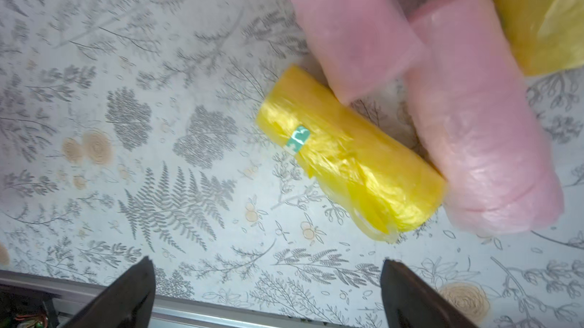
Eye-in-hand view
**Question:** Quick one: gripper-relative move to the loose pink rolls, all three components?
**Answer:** right 12.6cm; up 1.6cm; forward 6.5cm

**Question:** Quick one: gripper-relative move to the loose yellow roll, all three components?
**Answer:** right 5.9cm; up 0.3cm; forward 7.9cm

